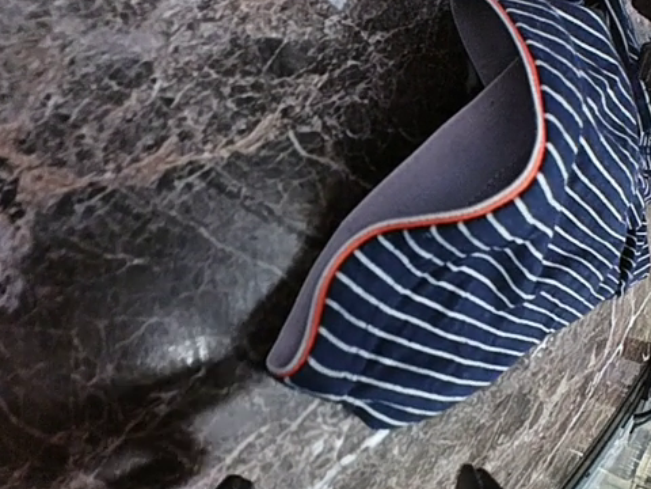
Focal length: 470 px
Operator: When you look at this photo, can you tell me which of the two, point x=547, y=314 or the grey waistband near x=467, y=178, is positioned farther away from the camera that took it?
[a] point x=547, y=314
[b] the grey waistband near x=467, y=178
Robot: a
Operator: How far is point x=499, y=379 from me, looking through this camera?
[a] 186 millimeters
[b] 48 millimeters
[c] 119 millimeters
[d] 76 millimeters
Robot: a
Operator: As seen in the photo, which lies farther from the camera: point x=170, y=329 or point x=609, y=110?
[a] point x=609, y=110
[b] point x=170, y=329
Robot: a
